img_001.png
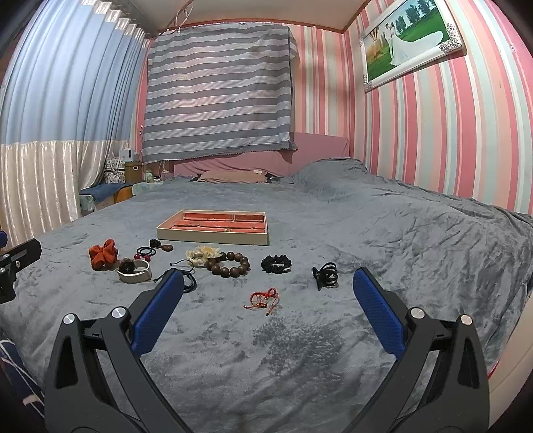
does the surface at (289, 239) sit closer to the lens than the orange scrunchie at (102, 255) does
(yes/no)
No
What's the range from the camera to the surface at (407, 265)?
39.2 cm
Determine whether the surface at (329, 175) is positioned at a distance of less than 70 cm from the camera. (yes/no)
No
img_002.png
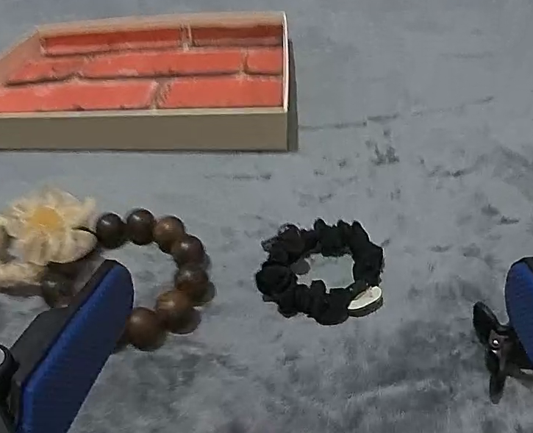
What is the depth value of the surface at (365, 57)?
47.8 cm
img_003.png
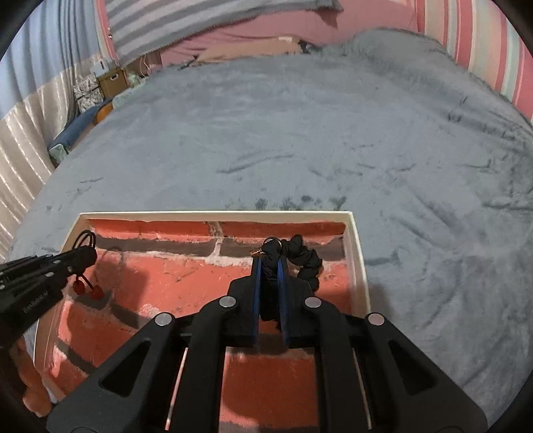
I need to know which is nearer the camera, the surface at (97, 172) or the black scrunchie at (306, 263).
The black scrunchie at (306, 263)
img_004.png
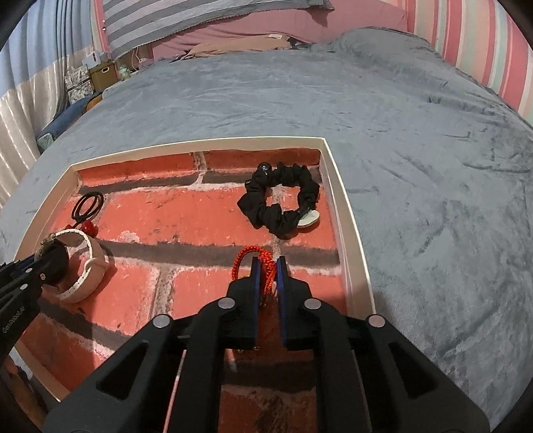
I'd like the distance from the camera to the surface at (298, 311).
7.4 cm
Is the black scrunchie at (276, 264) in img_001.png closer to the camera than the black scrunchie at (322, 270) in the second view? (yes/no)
No
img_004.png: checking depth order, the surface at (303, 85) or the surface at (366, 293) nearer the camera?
The surface at (366, 293)
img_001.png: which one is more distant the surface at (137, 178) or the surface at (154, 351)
The surface at (137, 178)
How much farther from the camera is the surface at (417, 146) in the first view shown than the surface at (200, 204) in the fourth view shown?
93.6 cm
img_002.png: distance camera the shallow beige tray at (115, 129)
33.0 cm
